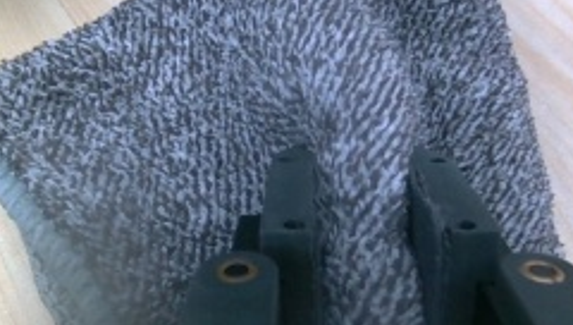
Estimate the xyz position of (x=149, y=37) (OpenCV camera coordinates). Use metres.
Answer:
(-0.027, -0.024, 0.102)

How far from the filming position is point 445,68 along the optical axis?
9.6cm

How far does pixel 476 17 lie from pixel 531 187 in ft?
0.11

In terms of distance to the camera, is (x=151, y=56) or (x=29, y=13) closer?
(x=151, y=56)

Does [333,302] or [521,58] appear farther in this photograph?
[521,58]

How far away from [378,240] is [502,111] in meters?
0.04

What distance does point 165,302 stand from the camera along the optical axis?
85 millimetres

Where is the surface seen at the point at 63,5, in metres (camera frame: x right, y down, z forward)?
(-0.072, -0.051, 0.171)

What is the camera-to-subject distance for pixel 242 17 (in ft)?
0.33

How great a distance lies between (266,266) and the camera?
63 mm

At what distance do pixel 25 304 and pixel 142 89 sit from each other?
0.235ft

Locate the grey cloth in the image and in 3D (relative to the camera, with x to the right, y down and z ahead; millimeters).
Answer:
(261, 87), at (-4, -14, 94)

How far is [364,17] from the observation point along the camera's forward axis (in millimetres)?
95

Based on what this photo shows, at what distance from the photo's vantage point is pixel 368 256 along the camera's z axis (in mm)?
76

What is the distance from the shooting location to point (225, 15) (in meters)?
0.10

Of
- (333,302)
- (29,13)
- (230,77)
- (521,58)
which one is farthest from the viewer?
(29,13)

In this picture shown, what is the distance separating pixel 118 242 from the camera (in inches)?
3.47

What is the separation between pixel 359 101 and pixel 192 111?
31 mm
